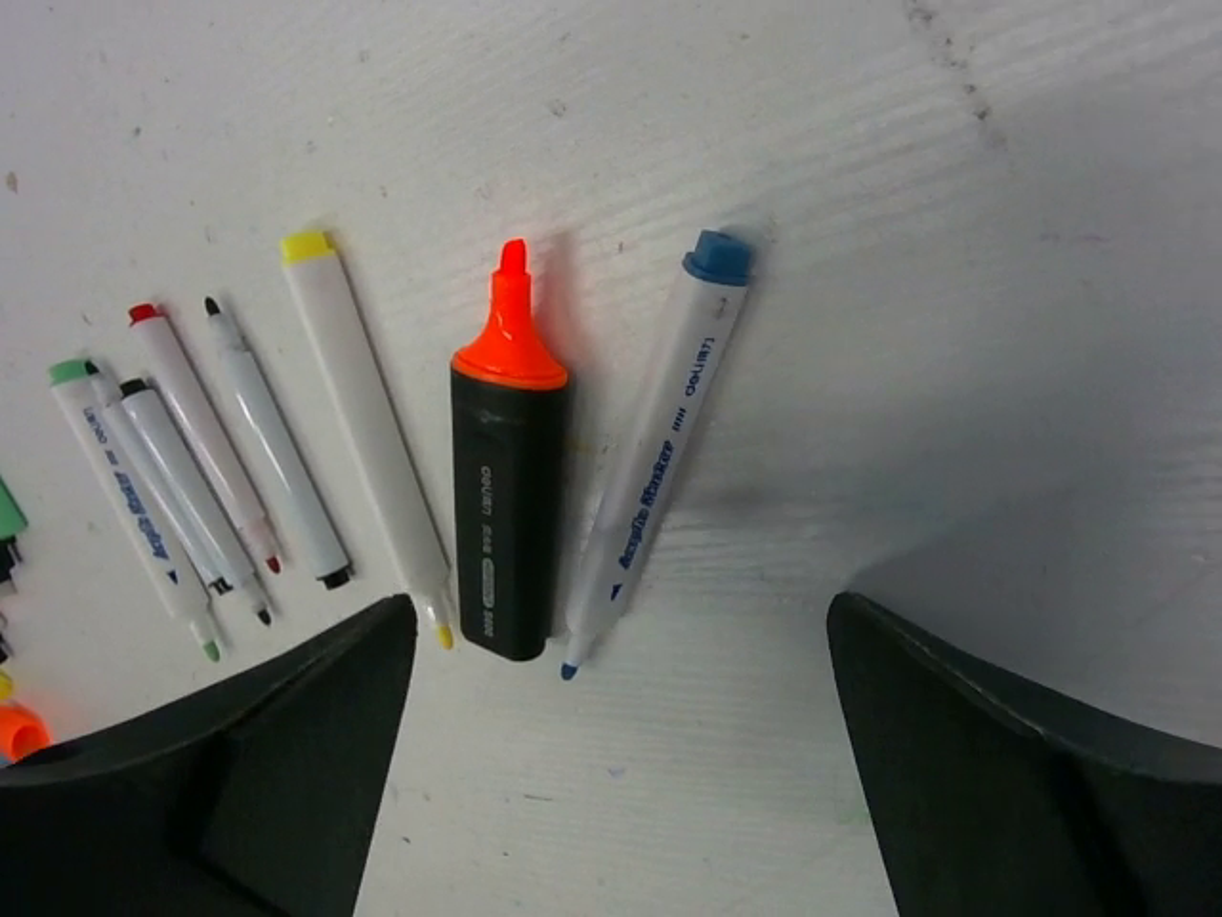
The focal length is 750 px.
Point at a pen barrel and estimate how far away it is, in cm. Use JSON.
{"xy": [506, 428], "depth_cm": 15.6}
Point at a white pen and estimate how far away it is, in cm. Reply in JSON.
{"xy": [701, 310], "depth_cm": 13.7}
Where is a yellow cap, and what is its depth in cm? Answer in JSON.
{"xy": [302, 247], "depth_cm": 17.6}
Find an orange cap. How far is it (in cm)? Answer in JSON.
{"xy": [506, 354], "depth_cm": 15.3}
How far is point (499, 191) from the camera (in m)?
0.156
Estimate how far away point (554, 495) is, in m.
0.169
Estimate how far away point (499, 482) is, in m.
0.162
